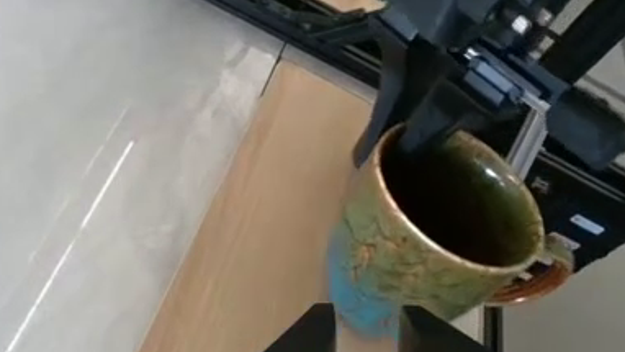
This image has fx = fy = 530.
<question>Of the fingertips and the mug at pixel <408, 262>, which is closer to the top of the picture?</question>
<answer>the mug at pixel <408, 262></answer>
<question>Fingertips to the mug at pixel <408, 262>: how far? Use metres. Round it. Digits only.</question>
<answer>0.16</answer>
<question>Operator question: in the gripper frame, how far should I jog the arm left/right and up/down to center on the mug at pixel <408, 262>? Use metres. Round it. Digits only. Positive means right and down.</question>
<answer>(0.03, 0.05)</answer>
